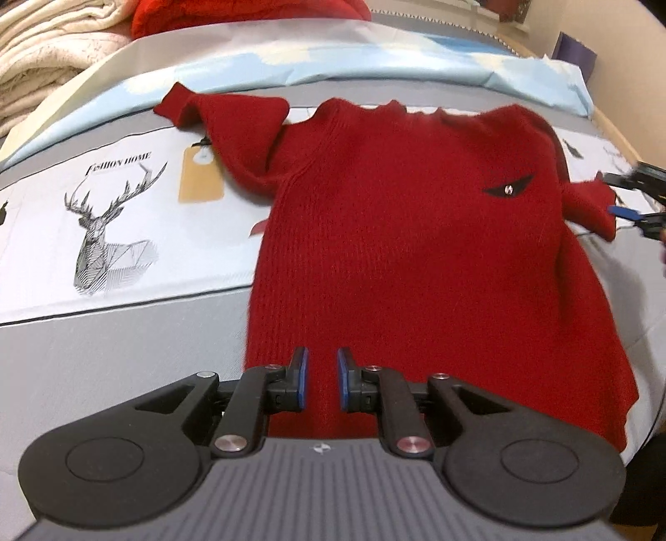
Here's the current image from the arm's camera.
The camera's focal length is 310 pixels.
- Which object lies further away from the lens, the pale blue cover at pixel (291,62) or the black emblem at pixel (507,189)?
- The pale blue cover.
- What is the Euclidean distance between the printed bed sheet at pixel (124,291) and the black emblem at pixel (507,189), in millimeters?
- Roughly 474 mm.
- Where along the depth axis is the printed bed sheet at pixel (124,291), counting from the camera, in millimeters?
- Roughly 284 mm.
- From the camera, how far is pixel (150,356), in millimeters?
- Roughly 255 mm.
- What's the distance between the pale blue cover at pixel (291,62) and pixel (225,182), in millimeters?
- Roughly 370 mm.
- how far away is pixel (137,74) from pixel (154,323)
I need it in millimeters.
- Roughly 575 mm.
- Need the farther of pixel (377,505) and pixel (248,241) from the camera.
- Pixel (248,241).
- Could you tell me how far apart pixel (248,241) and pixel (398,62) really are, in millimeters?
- Roughly 557 mm.
